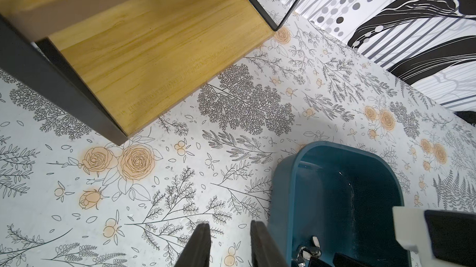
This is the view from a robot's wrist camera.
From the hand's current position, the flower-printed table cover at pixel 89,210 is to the left.
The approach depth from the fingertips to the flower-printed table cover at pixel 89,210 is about 6.6 centimetres.
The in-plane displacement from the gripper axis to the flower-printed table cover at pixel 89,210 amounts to 14.4 centimetres to the left and 6.7 centimetres down.
